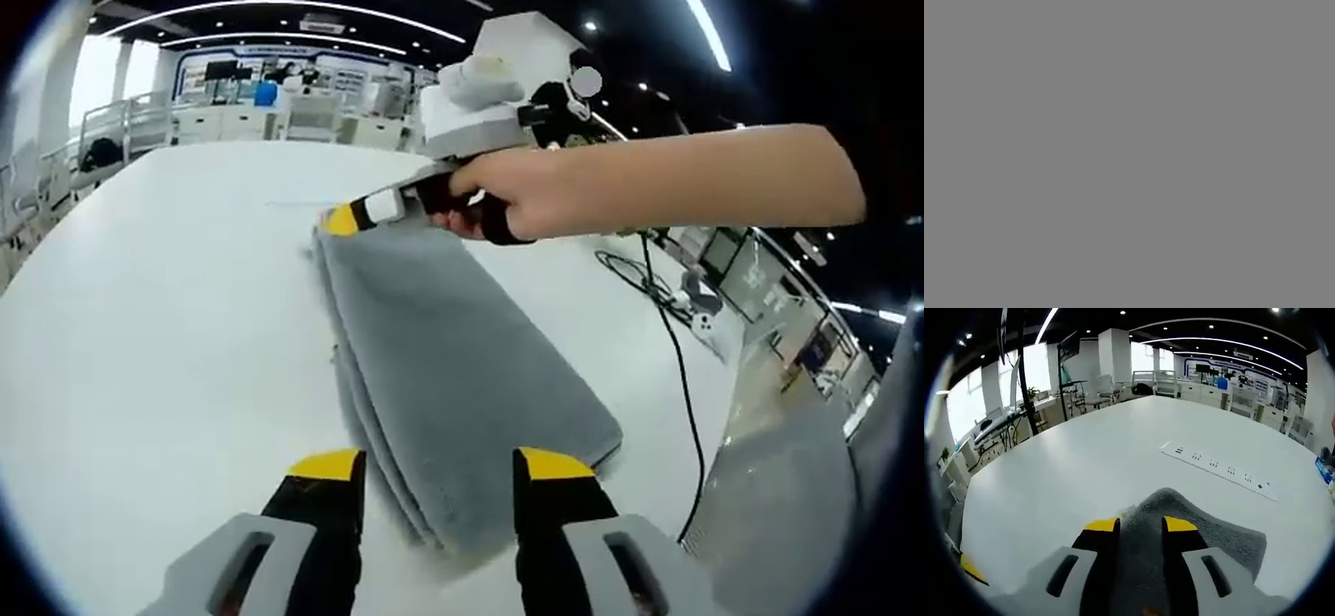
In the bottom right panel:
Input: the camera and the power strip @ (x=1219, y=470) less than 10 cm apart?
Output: No.
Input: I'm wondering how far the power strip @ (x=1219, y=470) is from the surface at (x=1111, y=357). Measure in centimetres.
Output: Looks like 441.7 cm.
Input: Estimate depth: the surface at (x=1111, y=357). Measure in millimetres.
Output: Roughly 3274 mm from the viewpoint.
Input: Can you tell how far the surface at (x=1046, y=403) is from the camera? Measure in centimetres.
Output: Estimated at 155.2 cm.
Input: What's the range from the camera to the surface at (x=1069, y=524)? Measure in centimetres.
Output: Maybe 15.8 cm.
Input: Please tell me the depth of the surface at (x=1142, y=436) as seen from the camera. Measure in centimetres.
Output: Roughly 36.1 cm from the viewpoint.
